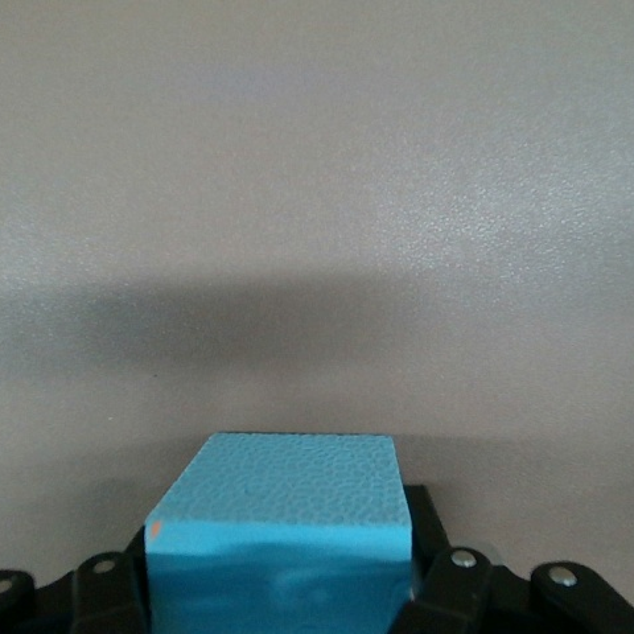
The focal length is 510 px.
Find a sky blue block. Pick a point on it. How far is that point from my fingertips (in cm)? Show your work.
Where the fingertips would meet: pixel (298, 505), depth: about 16.4 cm
Sky blue block: pixel (280, 534), depth: about 10.8 cm
Forward = object depth - fingertip depth = 10.8 - 16.4 = -5.6 cm
Right of the fingertips: about 0.0 cm
Down from the fingertips: about -1.4 cm
Total distance = sqrt(forward^2 + right^2 + down^2) = sqrt((-5.6)^2 + 0.0^2 + (-1.4)^2) = 5.8 cm
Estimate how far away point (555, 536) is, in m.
0.165
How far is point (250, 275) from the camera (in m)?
0.162
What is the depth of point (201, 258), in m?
0.162
